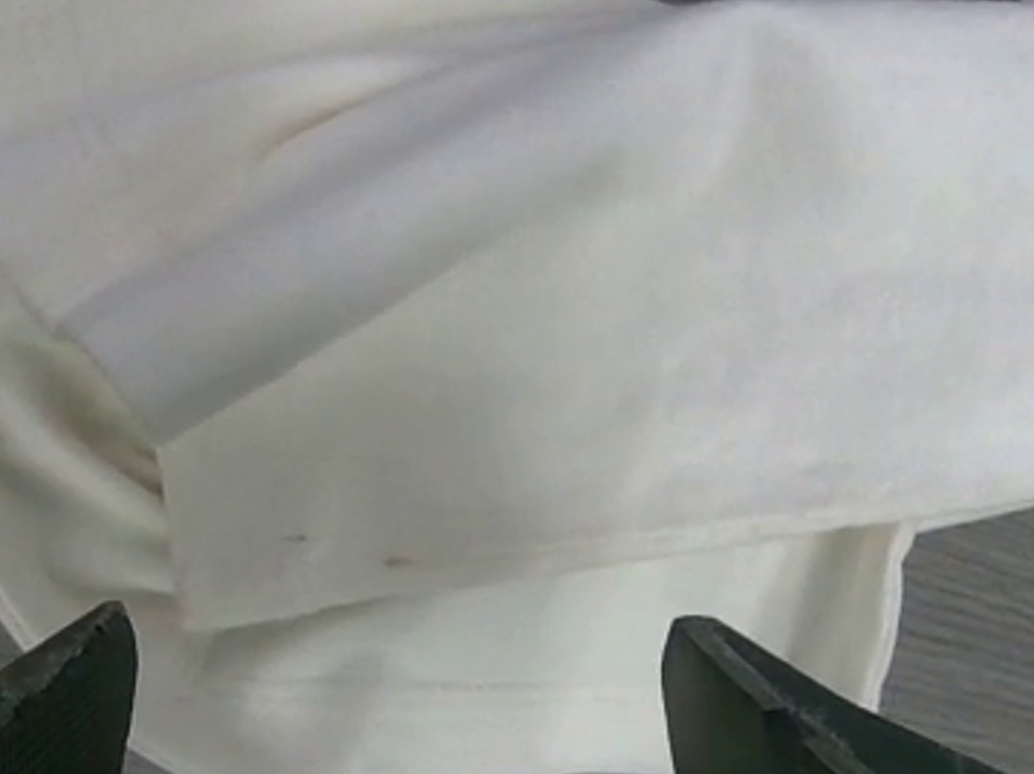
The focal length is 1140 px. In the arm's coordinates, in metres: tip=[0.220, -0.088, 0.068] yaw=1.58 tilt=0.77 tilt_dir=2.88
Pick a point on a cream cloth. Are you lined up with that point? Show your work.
Cream cloth: at (426, 319)
Where the gripper would land if lowered straight down: (353, 586)
Gap right in the picture ≈ 0.009 m
Gap up in the picture ≈ 0.043 m
Picture right, in the arm's axes = (cos(yaw), sin(yaw)) = (cos(1.58), sin(1.58)) = (-0.009, 1.000)
Picture up, in the arm's axes = (-sin(yaw), cos(yaw)) = (-1.000, -0.009)
Move = gap right × picture right + gap up × picture up = 0.009 × (-0.009, 1.000) + 0.043 × (-1.000, -0.009) = (-0.043, 0.009) m
Target = tip + move = (0.220, -0.088) + (-0.043, 0.009) = (0.177, -0.079) m
Length of the move = √((-0.043)² + 0.009²) = 0.044 m
Lined up (within 0.02 m)? 0.044 ≥ 0.02, so no
